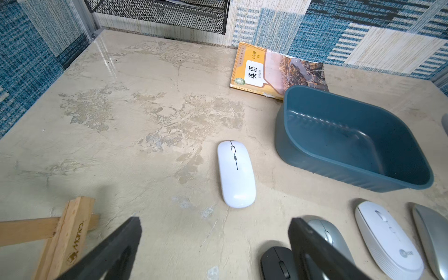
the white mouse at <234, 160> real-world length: 11 centimetres
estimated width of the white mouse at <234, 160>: 5 centimetres
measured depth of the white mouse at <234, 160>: 26 centimetres
